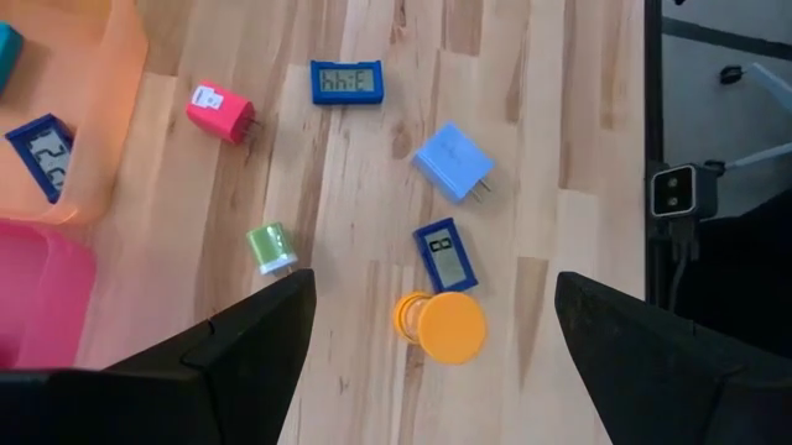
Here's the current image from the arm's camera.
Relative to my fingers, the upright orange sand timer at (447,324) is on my right.
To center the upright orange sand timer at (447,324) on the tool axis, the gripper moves 0.8 inches to the right and 3.4 inches down.
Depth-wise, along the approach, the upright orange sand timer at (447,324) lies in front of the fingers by 4.6 inches.
